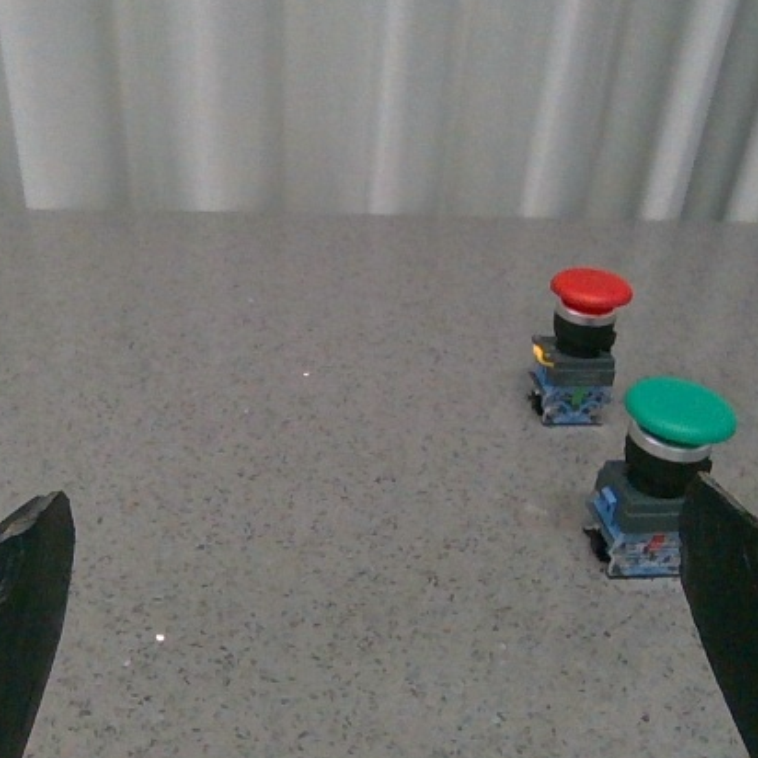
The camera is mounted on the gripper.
Q: To crop the red-capped button at pixel column 587, row 289 out of the photo while keeping the green button at pixel column 683, row 413, which edge should you trim from: top or bottom?
A) bottom
B) top
A: B
Q: Going by the picture, should the red-capped button at pixel column 587, row 289 be shifted right or left to make it more off-centre?
A) left
B) right
A: B
Q: If a loop walks image rows from top to bottom, which of the red-capped button at pixel column 587, row 289 or the green button at pixel column 683, row 413 does it hit first?
A) the red-capped button
B) the green button
A: A
